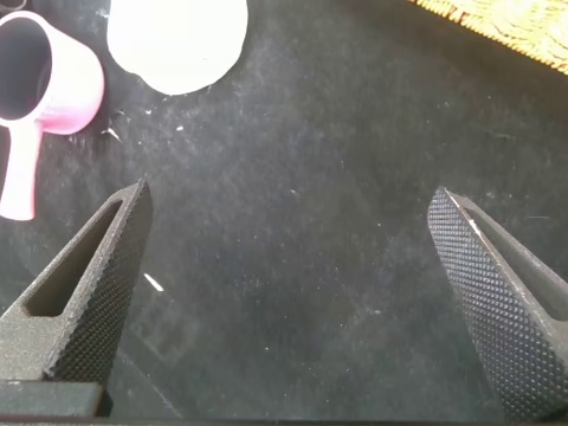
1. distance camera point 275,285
27.0 cm
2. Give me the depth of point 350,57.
25.9 cm
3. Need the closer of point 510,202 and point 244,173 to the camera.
point 510,202
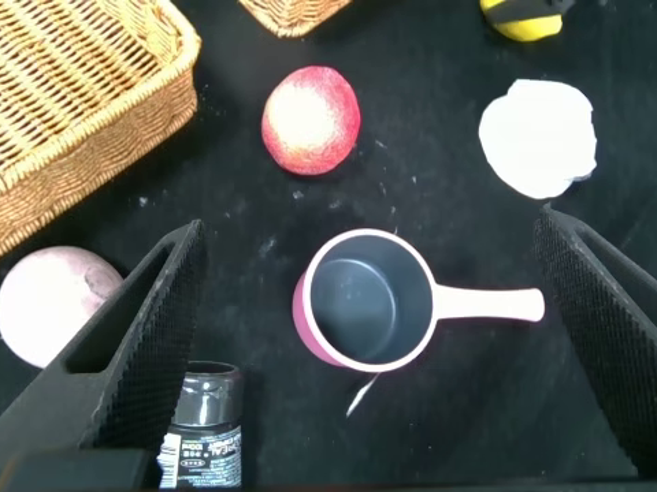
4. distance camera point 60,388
7.1 cm
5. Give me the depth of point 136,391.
7.8 cm
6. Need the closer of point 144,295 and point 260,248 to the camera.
point 144,295
